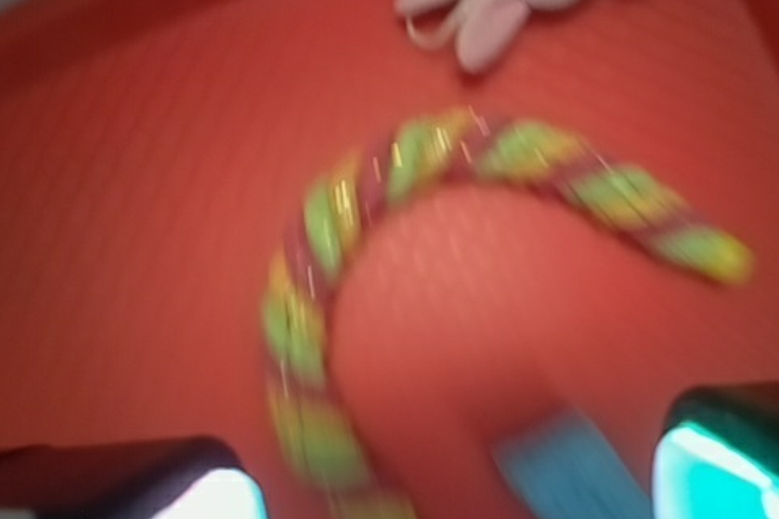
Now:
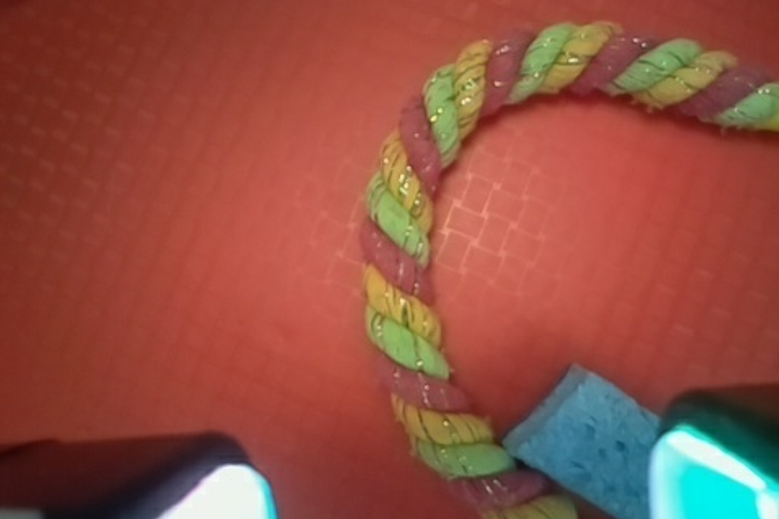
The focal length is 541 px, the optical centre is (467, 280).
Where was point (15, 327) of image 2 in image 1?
[24, 414]
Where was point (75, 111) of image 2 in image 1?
[85, 205]
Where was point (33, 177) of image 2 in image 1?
[42, 267]
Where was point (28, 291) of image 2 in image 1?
[38, 380]
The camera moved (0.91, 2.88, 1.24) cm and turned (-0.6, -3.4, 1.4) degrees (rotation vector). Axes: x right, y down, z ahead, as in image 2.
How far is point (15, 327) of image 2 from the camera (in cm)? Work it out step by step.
Match in image 1: (24, 414)
Lens distortion: too large to triangulate
Depth by eye ≈ 15.0 cm
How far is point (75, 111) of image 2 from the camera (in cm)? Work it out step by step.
Match in image 1: (85, 205)
Lens distortion: too large to triangulate
Depth by eye ≈ 15.4 cm
